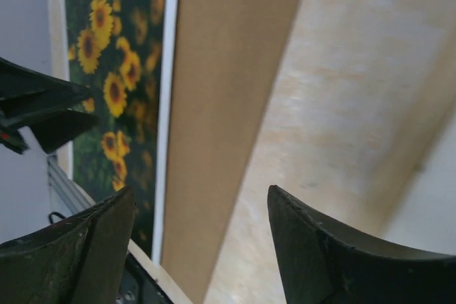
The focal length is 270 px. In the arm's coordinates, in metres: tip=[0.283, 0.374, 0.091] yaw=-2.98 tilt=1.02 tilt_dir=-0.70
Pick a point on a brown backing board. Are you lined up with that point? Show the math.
Brown backing board: pixel (231, 31)
Going straight down, the gripper lands at: (273, 171)
Offset right in the image ≈ -0.037 m
Offset up in the image ≈ 0.099 m
Image right, in the arm's axes = (cos(yaw), sin(yaw)) = (cos(-2.98), sin(-2.98)) = (-0.987, -0.161)
Image up, in the arm's axes = (-sin(yaw), cos(yaw)) = (0.161, -0.987)
Move = offset right × image right + offset up × image up = -0.037 × (-0.987, -0.161) + 0.099 × (0.161, -0.987) = (0.052, -0.092) m
Target = tip + move = (0.283, 0.374) + (0.052, -0.092) = (0.335, 0.282) m
Distance to move = √(0.052² + (-0.092)²) = 0.106 m
Lined up (within 0.02 m)? 0.106 ≥ 0.02, so no
